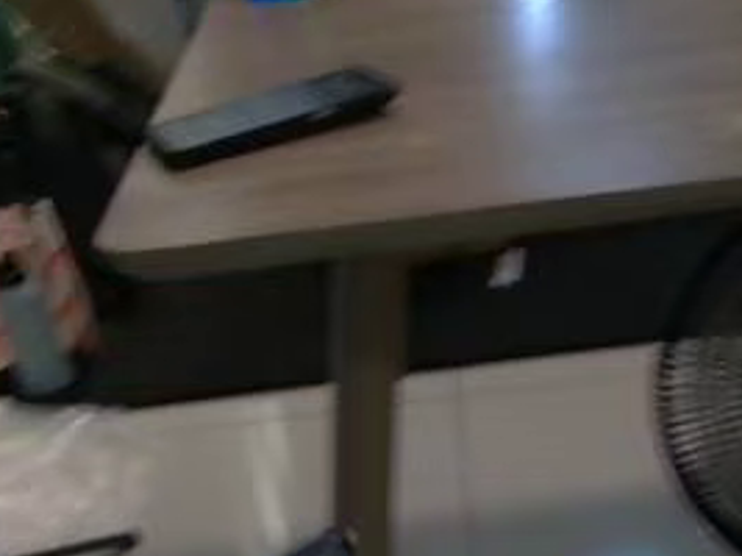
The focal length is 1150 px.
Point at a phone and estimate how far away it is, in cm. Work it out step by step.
Position in the image: (323, 104)
Edge pixels: (153, 150), (394, 83)
Size in pixels = √((394 − 153)² + (150 − 83)²) = 250 px
Physical size ≈ 14.7 cm
Distance = focal length × physical size / size in pixels = 1150 × 14.7 / 250 = 67.6 cm
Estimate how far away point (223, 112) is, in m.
0.686
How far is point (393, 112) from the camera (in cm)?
68.4
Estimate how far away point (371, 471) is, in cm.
74.7
